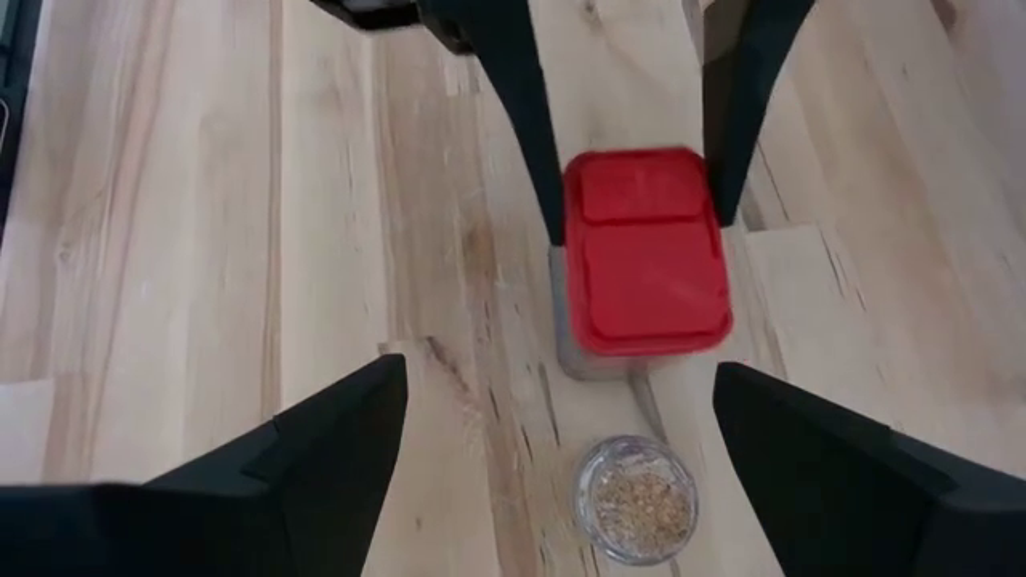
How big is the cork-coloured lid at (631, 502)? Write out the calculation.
True size ≈ 3.8 cm
Opposite edges: (592, 542), (677, 457)
Apparent size = √((677 − 592)² + (542 − 457)²) = 120 px
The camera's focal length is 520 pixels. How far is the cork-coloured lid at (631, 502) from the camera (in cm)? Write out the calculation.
Depth = focal length × true size ÷ apparent size = 520 × 3.8 ÷ 120 = 16.5 cm
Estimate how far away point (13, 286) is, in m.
0.251
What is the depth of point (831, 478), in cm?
7.3
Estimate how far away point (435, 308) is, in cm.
24.0
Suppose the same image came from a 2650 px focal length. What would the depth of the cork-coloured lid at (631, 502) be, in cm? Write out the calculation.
Depth = focal length × true size ÷ apparent size = 2650 × 3.8 ÷ 120 = 83.9 cm
